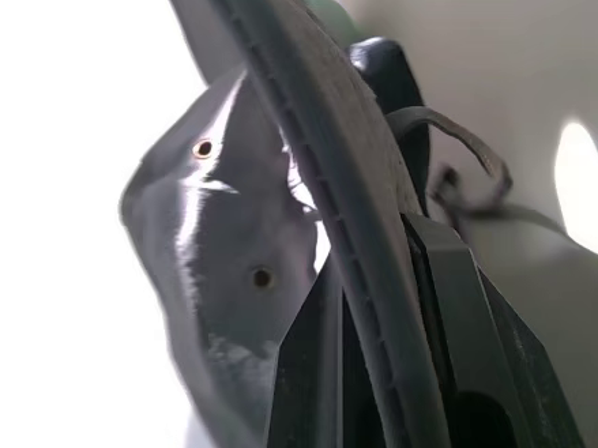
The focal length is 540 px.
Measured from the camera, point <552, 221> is 22.6 centimeters away.
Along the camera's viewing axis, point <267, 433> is 6.2 centimeters out.
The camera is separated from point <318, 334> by 7.1 centimeters.
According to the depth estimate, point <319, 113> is 6.1 centimeters from the camera.
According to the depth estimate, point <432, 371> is 6.1 centimeters from the camera.
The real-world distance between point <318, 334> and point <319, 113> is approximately 2.9 centimeters.
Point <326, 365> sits 6.7 centimeters from the camera.
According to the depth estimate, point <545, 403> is 6.2 centimeters from the camera.
